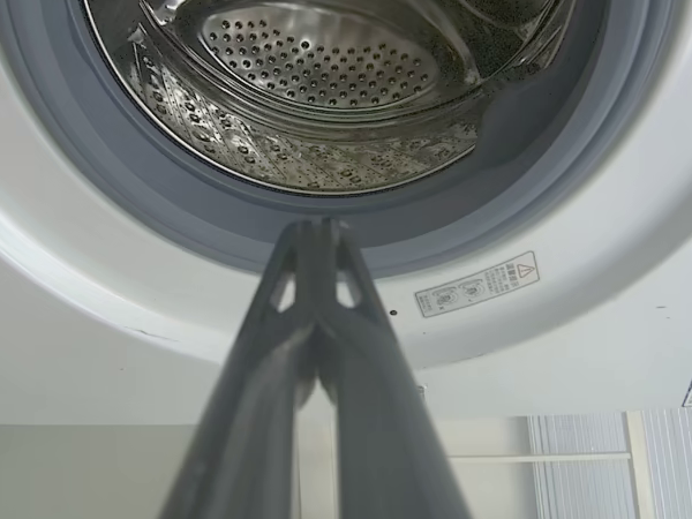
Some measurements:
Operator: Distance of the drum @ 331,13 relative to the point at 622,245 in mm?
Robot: Around 441 millimeters, point to point.
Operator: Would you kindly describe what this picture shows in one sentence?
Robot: A grey gripper points toward the open front of a white washing machine, with a grey rubber seal around a shiny, perforated metal drum.
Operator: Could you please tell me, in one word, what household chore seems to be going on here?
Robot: Laundry
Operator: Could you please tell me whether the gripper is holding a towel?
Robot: No, the gripper isn't holding a towel.
